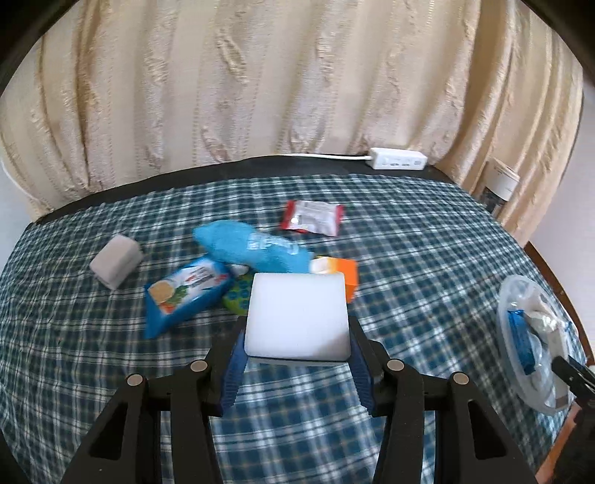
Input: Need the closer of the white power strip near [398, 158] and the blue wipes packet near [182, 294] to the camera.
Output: the blue wipes packet
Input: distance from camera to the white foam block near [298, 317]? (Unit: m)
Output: about 0.107 metres
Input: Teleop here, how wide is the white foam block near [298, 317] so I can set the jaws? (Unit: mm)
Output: about 49 millimetres
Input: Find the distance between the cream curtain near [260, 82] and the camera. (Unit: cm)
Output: about 30.1 centimetres
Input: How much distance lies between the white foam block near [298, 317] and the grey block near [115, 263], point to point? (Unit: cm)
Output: about 22.5 centimetres
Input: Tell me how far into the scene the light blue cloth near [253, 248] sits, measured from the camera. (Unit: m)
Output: about 0.189 metres
